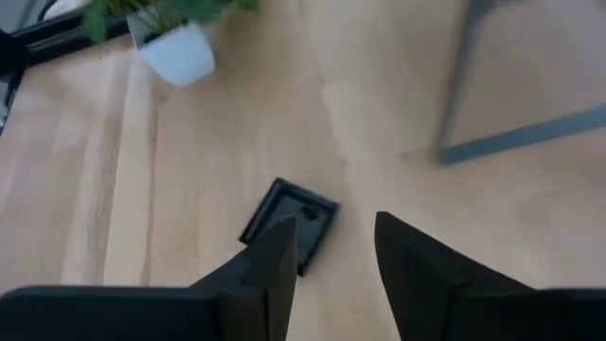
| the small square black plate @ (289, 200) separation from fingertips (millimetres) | 149 |
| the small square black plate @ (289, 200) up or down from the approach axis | down |
